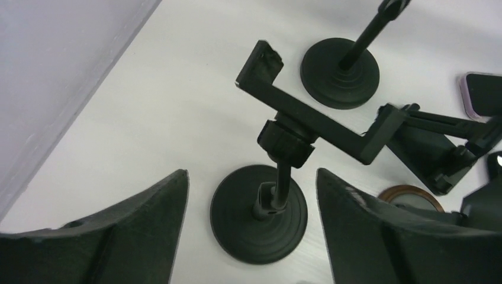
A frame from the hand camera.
Counting only the direction the gripper points, the black round-based pole stand near (340,88) is ahead of the jaw tips by 19.6 centimeters.
The gap from the gripper tips to the phone near (480,84) is around 40.9 centimeters.
Measured sideways from the fingers, the position of the black round-based pole stand near (340,88) is 12.0 centimeters to the right.
